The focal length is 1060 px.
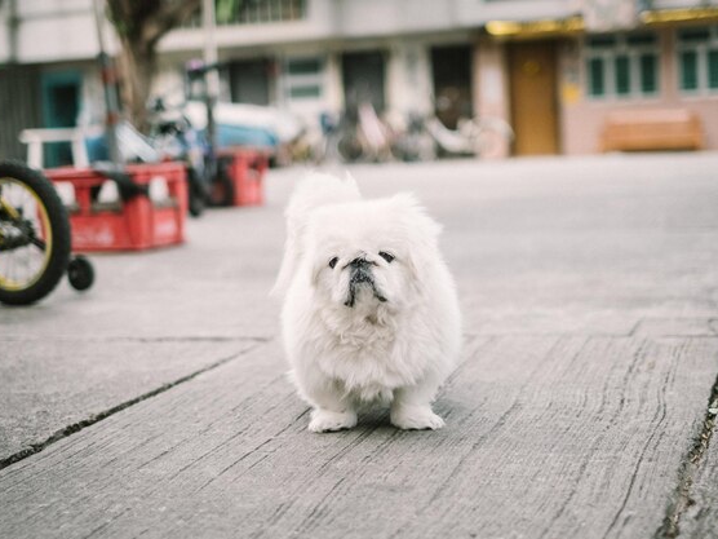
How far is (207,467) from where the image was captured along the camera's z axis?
3.33 m

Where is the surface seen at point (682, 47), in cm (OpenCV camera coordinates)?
(798, -548, 2618)

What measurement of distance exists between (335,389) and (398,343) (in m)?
0.29

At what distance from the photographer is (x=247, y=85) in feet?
99.4

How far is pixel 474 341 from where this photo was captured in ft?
16.7

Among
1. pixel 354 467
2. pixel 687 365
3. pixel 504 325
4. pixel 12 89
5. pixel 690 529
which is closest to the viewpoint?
pixel 690 529

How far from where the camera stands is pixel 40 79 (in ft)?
105

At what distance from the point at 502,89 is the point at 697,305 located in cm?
2254

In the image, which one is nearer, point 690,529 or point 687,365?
point 690,529

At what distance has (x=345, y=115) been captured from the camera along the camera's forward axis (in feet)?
86.1

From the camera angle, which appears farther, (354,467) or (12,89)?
(12,89)

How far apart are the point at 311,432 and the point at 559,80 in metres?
24.7

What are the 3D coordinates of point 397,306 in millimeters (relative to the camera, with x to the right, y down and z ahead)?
(125, 123, 3491)

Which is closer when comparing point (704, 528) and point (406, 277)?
point (704, 528)

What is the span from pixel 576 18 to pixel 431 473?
24194mm

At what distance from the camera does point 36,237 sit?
6.38 metres

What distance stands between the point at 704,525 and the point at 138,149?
36.6 ft

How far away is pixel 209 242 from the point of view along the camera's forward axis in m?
9.86

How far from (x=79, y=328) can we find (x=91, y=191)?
3729mm

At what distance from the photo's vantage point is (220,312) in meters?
6.21

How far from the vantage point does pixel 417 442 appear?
11.5 feet

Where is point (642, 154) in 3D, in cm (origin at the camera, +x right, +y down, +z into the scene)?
(675, -274, 2527)

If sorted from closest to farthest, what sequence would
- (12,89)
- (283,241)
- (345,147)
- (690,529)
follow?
(690,529) → (283,241) → (345,147) → (12,89)
